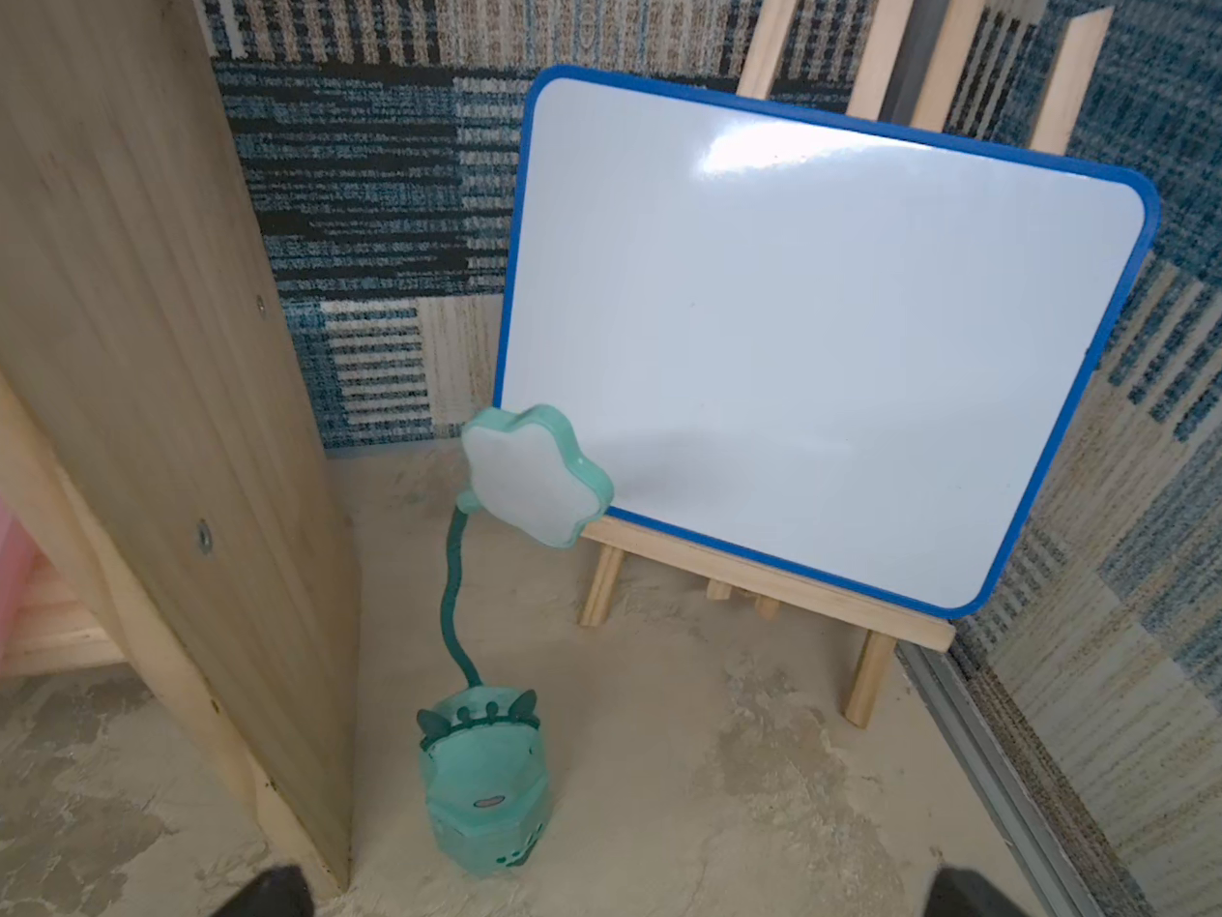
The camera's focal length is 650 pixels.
spatial distance the teal flower-headed lamp at 488,798 to the wooden easel at 763,577: 19.1 cm
nearest pick (the teal flower-headed lamp at 488,798, the wooden easel at 763,577): the teal flower-headed lamp
the blue-framed whiteboard at 803,337 length estimate: 29.9 cm
